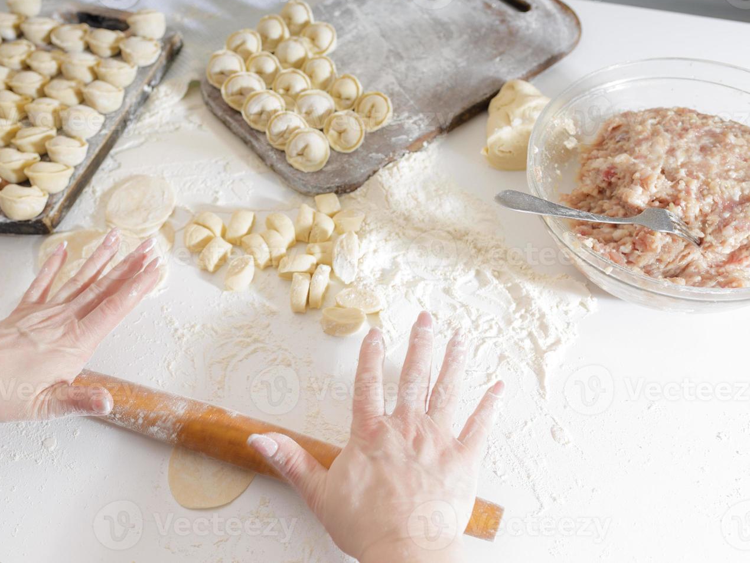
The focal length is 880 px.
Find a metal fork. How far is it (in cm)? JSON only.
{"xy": [570, 213], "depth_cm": 78.6}
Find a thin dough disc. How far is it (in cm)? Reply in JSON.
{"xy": [205, 479], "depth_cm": 74.6}
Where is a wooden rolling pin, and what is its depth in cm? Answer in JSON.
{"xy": [227, 433], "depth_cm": 73.4}
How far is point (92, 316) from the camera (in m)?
0.77
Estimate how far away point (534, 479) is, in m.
0.74
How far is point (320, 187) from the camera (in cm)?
91.1
